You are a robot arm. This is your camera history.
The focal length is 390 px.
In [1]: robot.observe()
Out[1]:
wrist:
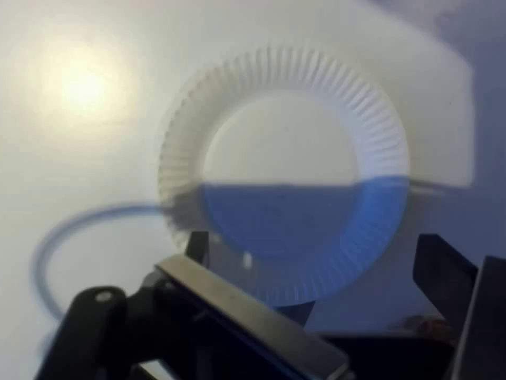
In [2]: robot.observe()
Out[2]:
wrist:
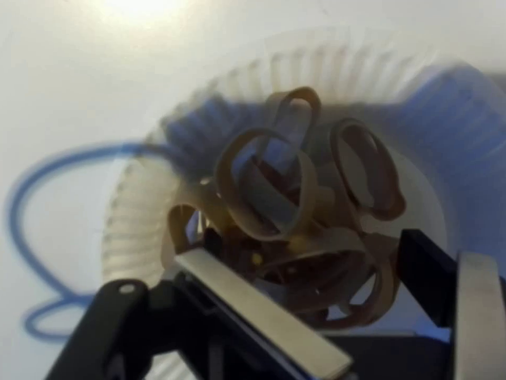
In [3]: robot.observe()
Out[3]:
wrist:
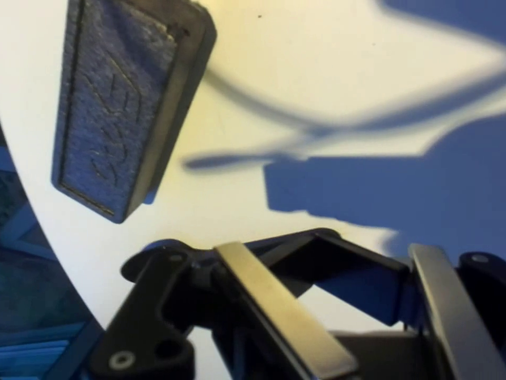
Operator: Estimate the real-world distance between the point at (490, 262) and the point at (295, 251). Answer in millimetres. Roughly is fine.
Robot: Approximately 61 millimeters.
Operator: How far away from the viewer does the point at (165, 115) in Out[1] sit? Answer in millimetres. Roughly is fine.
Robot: Approximately 309 millimeters.
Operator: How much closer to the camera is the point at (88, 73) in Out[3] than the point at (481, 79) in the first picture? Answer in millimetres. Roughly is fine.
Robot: 196 millimeters.
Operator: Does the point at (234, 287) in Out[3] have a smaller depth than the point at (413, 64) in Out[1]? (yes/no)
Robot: Yes.
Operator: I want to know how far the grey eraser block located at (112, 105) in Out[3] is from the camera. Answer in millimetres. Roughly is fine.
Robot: Approximately 173 millimeters.
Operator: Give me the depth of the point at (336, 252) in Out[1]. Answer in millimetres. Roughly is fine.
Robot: Approximately 356 millimeters.
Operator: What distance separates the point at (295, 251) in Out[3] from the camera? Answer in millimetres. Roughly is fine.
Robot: Approximately 141 millimeters.
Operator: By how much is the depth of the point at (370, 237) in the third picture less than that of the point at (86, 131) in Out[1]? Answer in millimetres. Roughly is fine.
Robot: 96 millimeters.
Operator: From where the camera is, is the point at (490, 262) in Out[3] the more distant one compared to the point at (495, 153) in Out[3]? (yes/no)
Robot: No.
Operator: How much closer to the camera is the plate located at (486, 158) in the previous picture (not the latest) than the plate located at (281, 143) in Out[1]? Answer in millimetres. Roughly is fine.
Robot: 147 millimeters.
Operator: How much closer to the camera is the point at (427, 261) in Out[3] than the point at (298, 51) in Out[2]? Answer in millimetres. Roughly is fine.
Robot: 51 millimeters.
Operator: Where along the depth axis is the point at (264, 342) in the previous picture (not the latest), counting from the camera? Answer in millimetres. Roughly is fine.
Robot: Approximately 81 millimeters.
